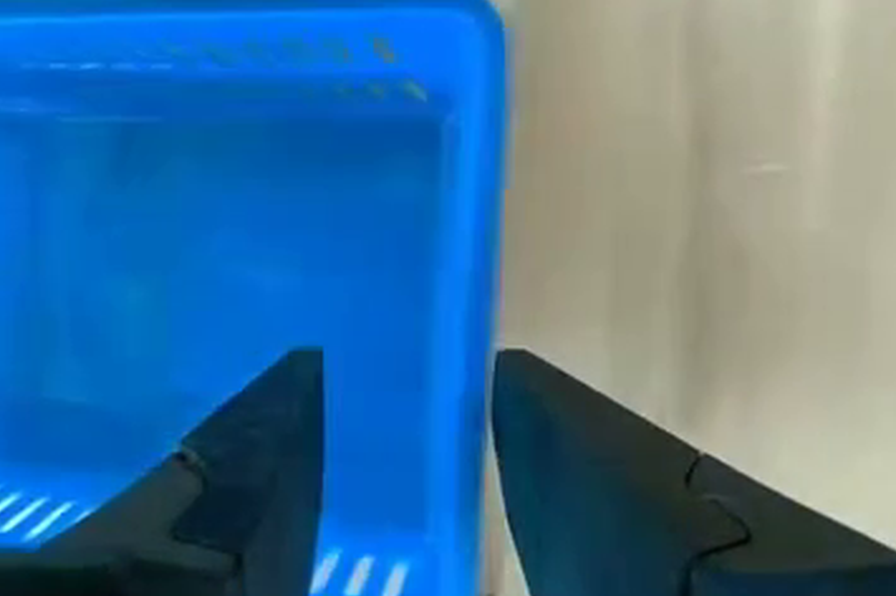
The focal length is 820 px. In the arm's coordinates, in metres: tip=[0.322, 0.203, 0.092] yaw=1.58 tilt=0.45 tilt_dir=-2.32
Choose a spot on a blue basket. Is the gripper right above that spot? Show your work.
Blue basket: pixel (36, 203)
Going straight down, the gripper lands at: (526, 306)
Gap right in the image ≈ -0.135 m
Gap up in the image ≈ 0.026 m
Image right, in the arm's axes = (cos(yaw), sin(yaw)) = (cos(1.58), sin(1.58)) = (-0.009, 1.000)
Image up, in the arm's axes = (-sin(yaw), cos(yaw)) = (-1.000, -0.009)
Move = gap right · image right + gap up · image up = -0.135 · (-0.009, 1.000) + 0.026 · (-1.000, -0.009) = (-0.025, -0.135) m
New position = tip + move = (0.322, 0.203) + (-0.025, -0.135) = (0.297, 0.068) m
Distance to move = √((-0.025)² + (-0.135)²) = 0.137 m
Lined up (within 0.02 m)? 0.137 ≥ 0.02, so no
